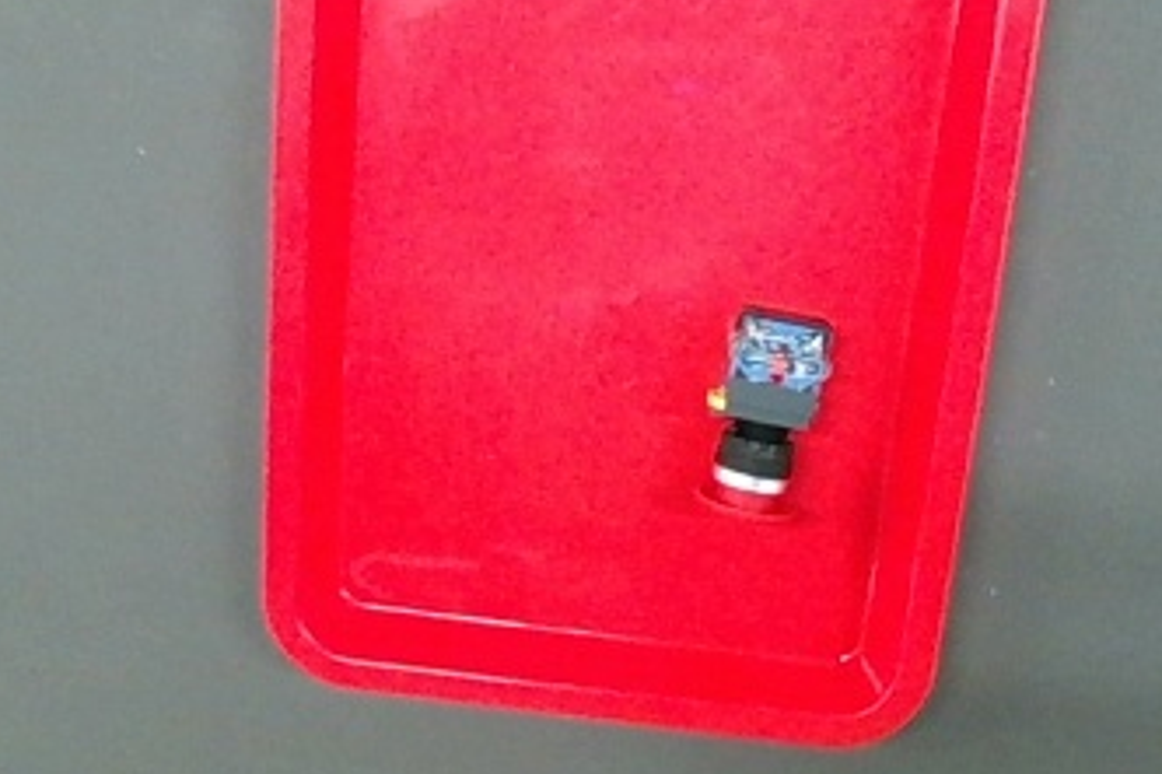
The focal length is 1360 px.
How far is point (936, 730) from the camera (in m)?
0.554
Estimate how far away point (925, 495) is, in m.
0.502
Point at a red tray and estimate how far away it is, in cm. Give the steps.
Position in the image: (624, 85)
Endpoints: (275, 252), (994, 298)
Apparent span = √((994 - 275)² + (298 - 252)²) = 720 px
Real span ≈ 26.2 cm
Distance from the camera = focal length · real span / apparent span = 1360 · 26.2 / 720 = 49.5 cm
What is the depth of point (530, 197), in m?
0.518
